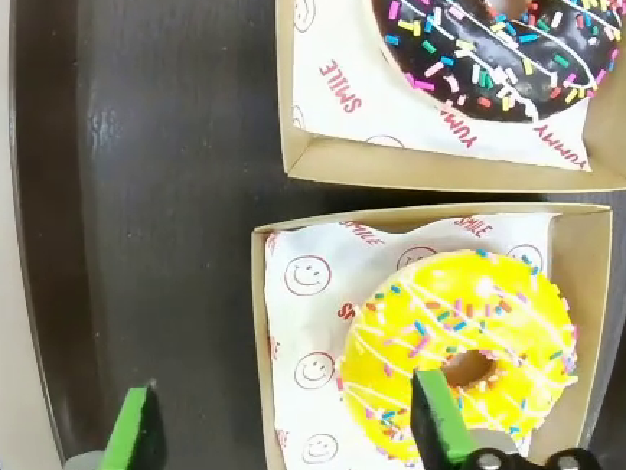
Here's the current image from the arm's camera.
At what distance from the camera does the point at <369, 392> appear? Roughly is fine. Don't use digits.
Nineteen centimetres
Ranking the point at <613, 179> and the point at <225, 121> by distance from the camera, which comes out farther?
The point at <225, 121>
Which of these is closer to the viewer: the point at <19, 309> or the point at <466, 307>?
The point at <466, 307>
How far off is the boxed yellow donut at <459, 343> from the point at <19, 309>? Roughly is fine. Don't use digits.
Twenty centimetres
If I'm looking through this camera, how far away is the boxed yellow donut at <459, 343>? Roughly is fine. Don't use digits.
Eighteen centimetres
